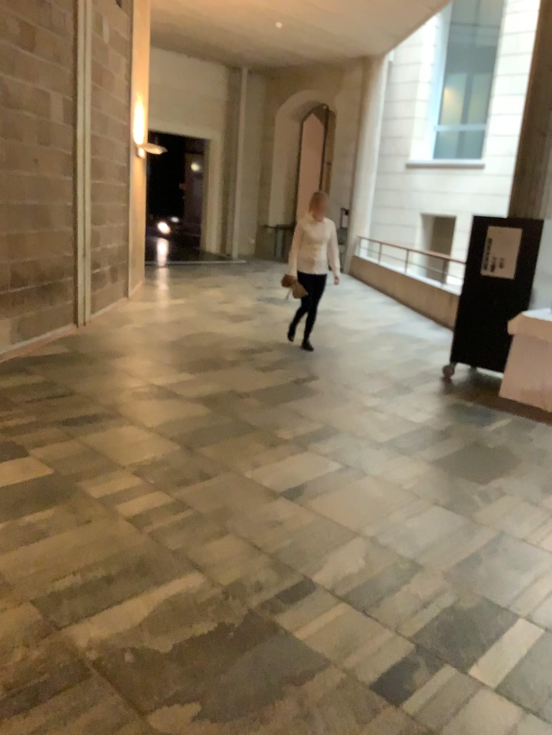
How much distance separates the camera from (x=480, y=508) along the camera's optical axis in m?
3.31

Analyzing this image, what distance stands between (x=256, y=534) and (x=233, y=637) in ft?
2.39

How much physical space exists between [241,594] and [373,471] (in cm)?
148

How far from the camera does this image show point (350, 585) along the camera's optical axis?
2520 millimetres

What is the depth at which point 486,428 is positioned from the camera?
15.0 ft

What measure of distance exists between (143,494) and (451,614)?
1591 mm

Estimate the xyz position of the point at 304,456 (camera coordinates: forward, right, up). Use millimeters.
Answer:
(3805, 169, -561)

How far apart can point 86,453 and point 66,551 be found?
1.06 m

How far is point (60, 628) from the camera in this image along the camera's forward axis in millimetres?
2148

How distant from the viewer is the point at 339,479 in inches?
139

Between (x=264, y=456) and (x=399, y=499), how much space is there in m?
0.87

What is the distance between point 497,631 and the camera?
231 cm

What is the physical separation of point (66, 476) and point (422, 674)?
207 cm

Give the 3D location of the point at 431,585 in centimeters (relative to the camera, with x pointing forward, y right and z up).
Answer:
(256, 64, -91)

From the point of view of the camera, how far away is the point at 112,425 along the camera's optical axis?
13.4 feet

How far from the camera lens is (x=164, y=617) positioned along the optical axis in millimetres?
2242

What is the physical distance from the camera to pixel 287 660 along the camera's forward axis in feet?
6.79

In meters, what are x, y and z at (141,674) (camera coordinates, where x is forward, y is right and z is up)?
(1.97, -0.43, -0.99)
